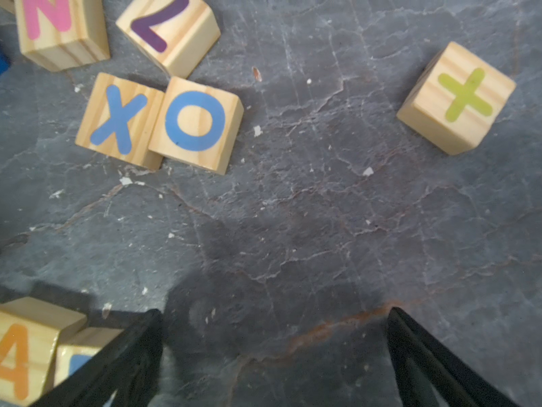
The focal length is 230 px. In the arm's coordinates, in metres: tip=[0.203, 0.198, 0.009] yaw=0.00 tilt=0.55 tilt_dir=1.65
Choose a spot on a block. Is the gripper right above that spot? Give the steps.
Block: at (455, 102)
Spot straight below the gripper: (277, 323)
Offset right in the picture: about 0.070 m
Offset up in the picture: about 0.086 m
Picture right, in the arm's axes = (cos(yaw), sin(yaw)) = (cos(0.00), sin(0.00)) = (1.000, 0.000)
Picture up, in the arm's axes = (-sin(yaw), cos(yaw)) = (0.000, 1.000)
Move = offset right * picture right + offset up * picture up = 0.070 * (1.000, 0.000) + 0.086 * (0.000, 1.000) = (0.070, 0.086) m
New position = tip + move = (0.203, 0.198) + (0.070, 0.086) = (0.273, 0.284) m
Distance to move = sqrt(0.070^2 + 0.086^2) = 0.111 m
Lined up (within 0.02 m)? 0.111 >= 0.02, so no
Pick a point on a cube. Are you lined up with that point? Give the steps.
Cube: at (200, 116)
Spot straight below the gripper: (277, 323)
Offset right in the picture: about -0.032 m
Offset up in the picture: about 0.080 m
Picture right, in the arm's axes = (cos(yaw), sin(yaw)) = (cos(0.00), sin(0.00)) = (1.000, 0.000)
Picture up, in the arm's axes = (-sin(yaw), cos(yaw)) = (0.000, 1.000)
Move = offset right * picture right + offset up * picture up = -0.032 * (1.000, 0.000) + 0.080 * (0.000, 1.000) = (-0.032, 0.080) m
New position = tip + move = (0.203, 0.198) + (-0.032, 0.080) = (0.171, 0.278) m
Distance to move = sqrt((-0.032)^2 + 0.080^2) = 0.086 m
Lined up (within 0.02 m)? 0.086 >= 0.02, so no
